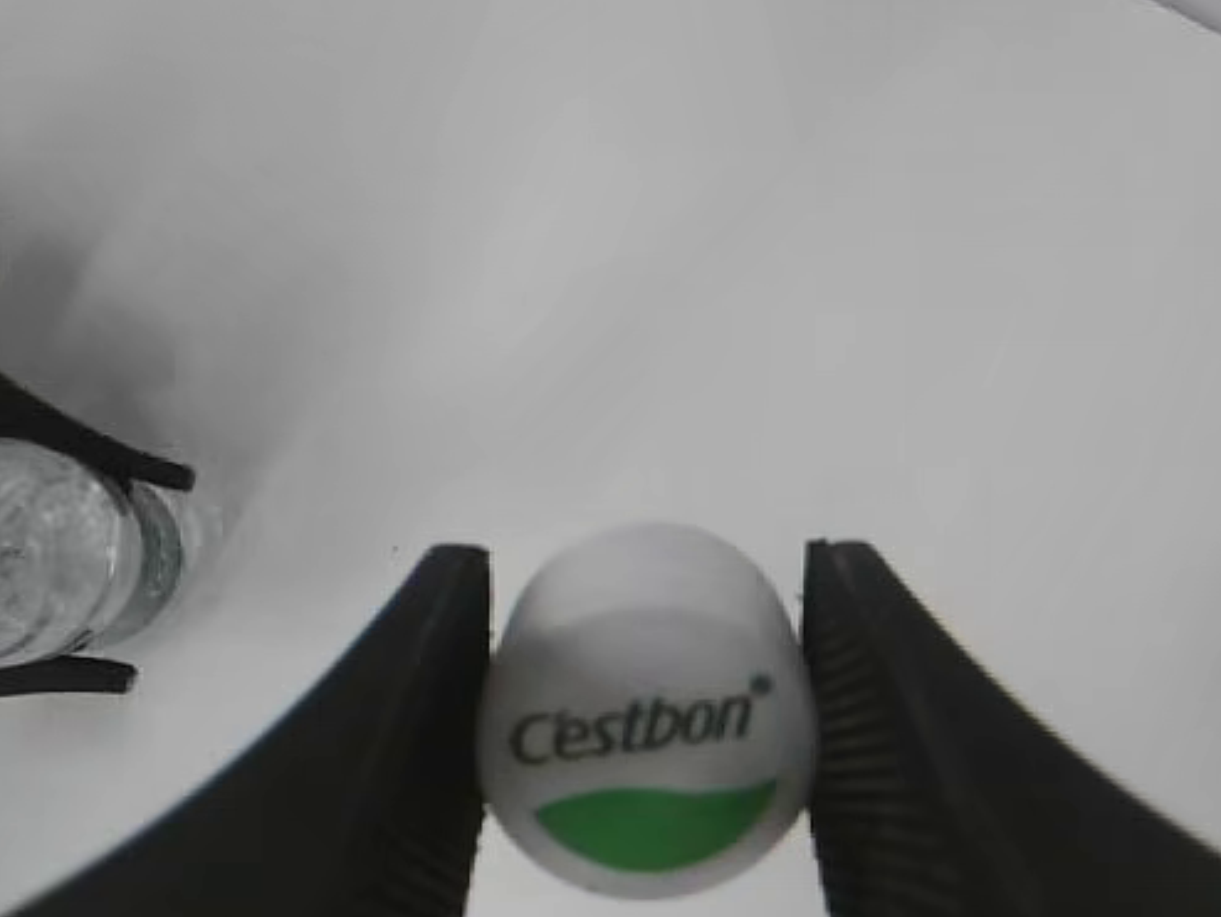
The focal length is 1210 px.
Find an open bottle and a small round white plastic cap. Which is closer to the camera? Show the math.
Open bottle: at (3, 557), depth ≈ 29.5 cm
Small round white plastic cap: at (651, 705), depth ≈ 10.4 cm
Depths: 10.4 < 29.5
Closer: small round white plastic cap
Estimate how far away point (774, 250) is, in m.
0.44
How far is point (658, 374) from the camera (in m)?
0.43
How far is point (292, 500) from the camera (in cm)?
42.1
